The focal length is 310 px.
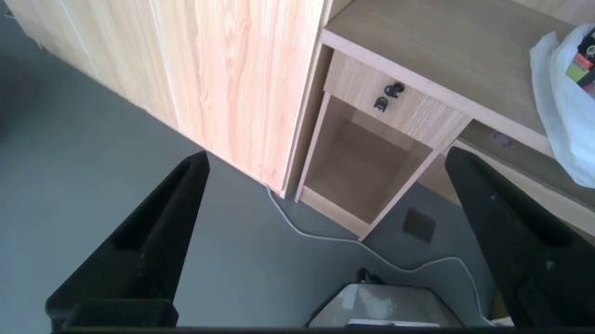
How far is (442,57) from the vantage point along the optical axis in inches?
22.19

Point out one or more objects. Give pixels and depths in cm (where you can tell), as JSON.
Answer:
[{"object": "open niche", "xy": [363, 167], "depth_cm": 108.4}, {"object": "cable", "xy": [320, 237]}]

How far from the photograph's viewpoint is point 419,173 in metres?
0.710

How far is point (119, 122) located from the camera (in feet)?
3.945

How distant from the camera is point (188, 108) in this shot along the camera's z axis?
3.128 ft

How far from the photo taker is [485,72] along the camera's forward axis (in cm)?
55.8

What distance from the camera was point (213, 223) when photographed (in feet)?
3.385

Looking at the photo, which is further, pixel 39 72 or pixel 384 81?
pixel 39 72

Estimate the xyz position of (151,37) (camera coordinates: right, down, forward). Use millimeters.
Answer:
(-387, -362, 810)

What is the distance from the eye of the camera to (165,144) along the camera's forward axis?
3.855 ft

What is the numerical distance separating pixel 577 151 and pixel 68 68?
171.4 cm

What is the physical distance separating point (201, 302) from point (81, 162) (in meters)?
0.672

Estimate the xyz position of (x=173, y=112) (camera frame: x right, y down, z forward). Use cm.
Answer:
(-41.5, -20.4, 103.0)

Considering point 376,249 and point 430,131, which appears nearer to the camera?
point 430,131

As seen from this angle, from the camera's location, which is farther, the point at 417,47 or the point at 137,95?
the point at 137,95

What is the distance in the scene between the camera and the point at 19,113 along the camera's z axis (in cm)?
116.4

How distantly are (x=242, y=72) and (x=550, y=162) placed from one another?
0.682 m

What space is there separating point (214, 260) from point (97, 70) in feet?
2.711
